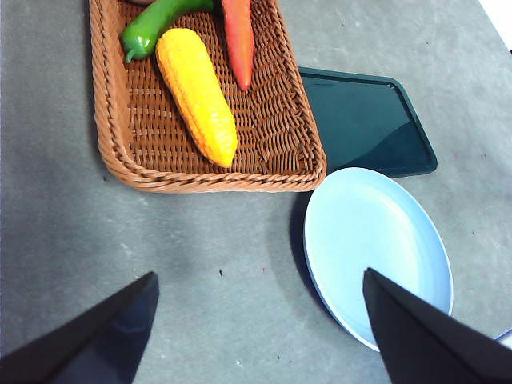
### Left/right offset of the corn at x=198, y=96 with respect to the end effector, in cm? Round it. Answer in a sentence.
The arm's lateral step to align the jaws with the corn at x=198, y=96 is 6 centimetres to the left.

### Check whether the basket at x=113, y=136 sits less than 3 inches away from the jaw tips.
No

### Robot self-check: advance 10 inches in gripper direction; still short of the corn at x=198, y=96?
No

